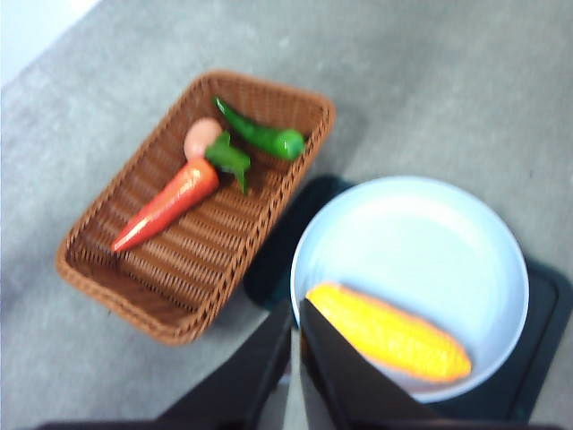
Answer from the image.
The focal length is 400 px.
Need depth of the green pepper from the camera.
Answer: 17.4 inches.
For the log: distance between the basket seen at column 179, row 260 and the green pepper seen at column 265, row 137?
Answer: 6.4 inches.
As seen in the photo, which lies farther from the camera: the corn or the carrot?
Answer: The carrot.
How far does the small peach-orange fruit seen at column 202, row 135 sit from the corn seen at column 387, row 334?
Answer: 11.4 inches.
